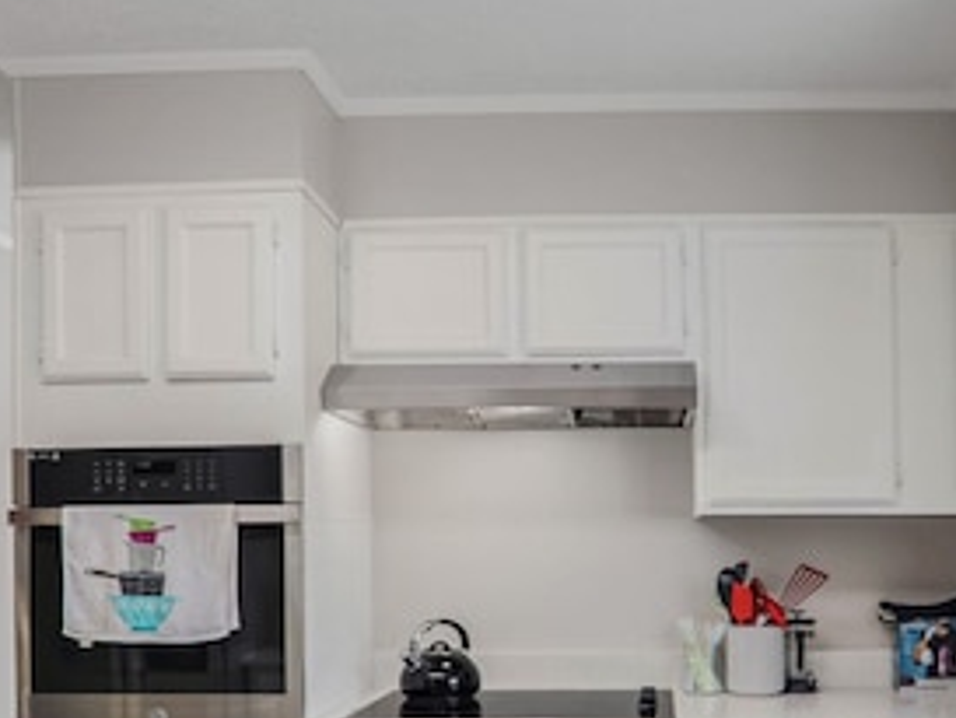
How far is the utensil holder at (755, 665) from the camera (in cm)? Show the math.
Edge pixels: (755, 625), (755, 696)
Physical size ≈ 18.9 cm
Size in pixels = 696 - 625 = 71 px
Focal length ≈ 1100 px
Distance from the camera = focal length * physical size / size in pixels = 1100 * 18.9 / 71 = 292.8 cm
